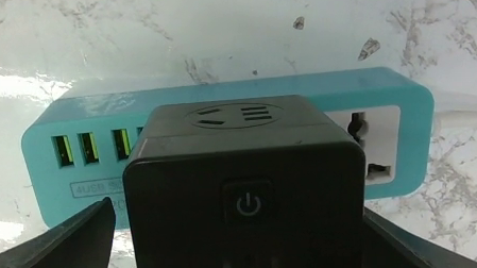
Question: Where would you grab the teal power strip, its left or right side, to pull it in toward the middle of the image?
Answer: Right

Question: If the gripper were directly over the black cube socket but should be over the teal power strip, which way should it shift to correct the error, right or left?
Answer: Left

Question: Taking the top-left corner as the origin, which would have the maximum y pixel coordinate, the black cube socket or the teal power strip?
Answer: The black cube socket

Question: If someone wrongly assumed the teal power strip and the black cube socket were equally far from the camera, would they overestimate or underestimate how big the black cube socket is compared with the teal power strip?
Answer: Overestimate

